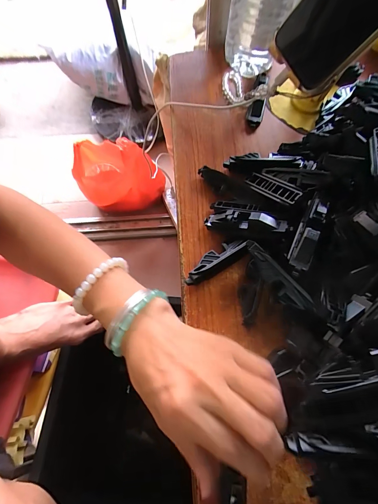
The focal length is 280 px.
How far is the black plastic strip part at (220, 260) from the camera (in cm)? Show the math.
Edge pixels: (185, 280), (247, 241)
Real span ≈ 6.9 cm
Span in pixels = √((247 − 185)² + (280 − 241)²) = 73 px
Depth = focal length × real span ÷ span in pixels = 280 × 6.9 ÷ 73 = 26.5 cm
